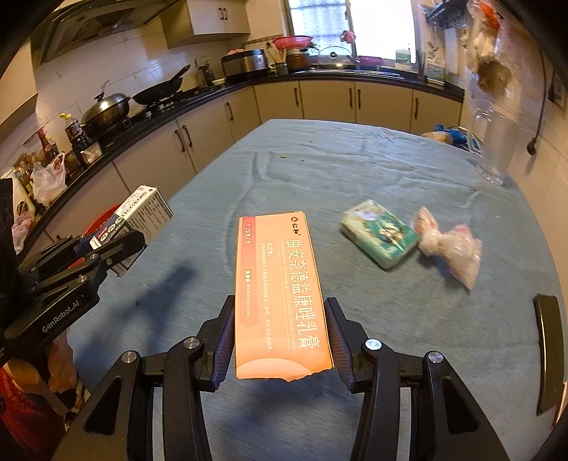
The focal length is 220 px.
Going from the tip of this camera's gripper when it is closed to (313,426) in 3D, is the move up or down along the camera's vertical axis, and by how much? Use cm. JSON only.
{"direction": "down", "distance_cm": 9.8}

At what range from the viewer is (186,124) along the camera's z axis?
3.022 feet

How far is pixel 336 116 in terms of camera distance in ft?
4.03

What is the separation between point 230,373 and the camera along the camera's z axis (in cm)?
15.3

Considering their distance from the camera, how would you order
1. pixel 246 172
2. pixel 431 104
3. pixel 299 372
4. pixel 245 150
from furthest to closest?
pixel 431 104 → pixel 245 150 → pixel 246 172 → pixel 299 372

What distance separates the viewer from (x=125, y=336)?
0.18 metres

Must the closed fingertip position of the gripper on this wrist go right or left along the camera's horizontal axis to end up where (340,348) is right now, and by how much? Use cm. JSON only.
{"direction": "right", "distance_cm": 2.5}

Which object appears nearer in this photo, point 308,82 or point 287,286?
point 287,286

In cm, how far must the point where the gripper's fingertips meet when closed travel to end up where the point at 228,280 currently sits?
10.2

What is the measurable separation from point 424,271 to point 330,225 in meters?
0.12

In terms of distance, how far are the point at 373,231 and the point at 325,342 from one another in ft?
0.49

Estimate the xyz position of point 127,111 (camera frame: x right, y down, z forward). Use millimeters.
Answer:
(-780, -681, 752)

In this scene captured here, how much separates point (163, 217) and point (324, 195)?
204 millimetres

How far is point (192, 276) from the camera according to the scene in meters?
0.22

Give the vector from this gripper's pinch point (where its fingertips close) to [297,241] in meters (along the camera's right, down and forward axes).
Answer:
(0.010, -0.038, 0.005)

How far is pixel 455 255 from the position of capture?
0.497 ft

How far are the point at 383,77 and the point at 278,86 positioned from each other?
2.338 feet

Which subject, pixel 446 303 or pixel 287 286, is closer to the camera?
pixel 287 286

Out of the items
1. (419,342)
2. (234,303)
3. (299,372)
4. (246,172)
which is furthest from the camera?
(246,172)

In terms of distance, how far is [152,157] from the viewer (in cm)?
80.6

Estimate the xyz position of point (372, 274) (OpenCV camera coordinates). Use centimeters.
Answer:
(9.1, 2.9, 19.9)

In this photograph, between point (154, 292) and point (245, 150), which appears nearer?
point (154, 292)

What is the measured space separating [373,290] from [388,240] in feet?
0.17

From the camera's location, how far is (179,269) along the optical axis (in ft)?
0.77

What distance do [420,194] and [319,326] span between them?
0.28m

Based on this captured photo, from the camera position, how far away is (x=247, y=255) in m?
0.13

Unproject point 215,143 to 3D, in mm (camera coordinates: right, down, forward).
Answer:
(-383, -602, 1159)
